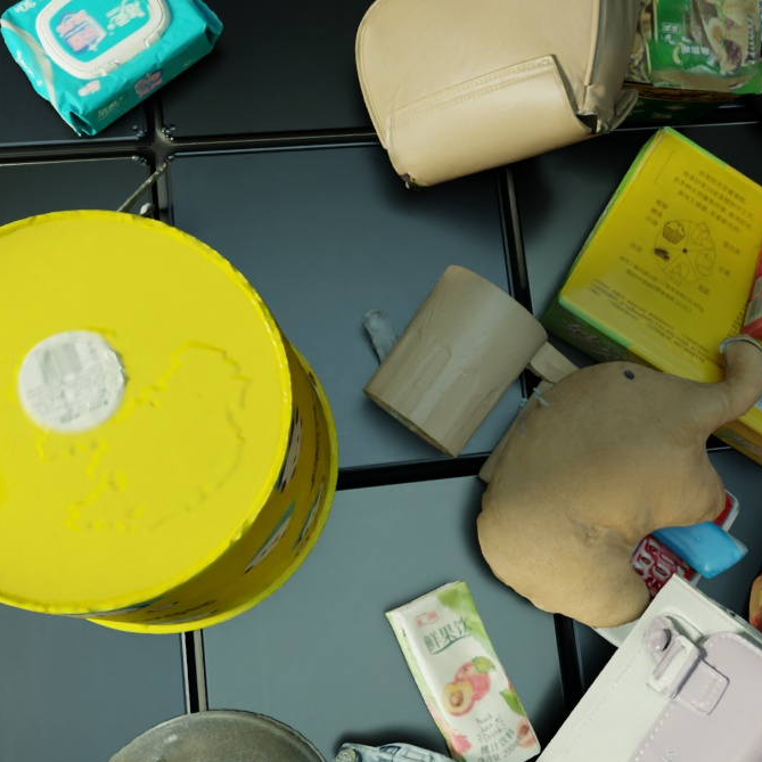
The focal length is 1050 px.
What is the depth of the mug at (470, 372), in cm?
71.1
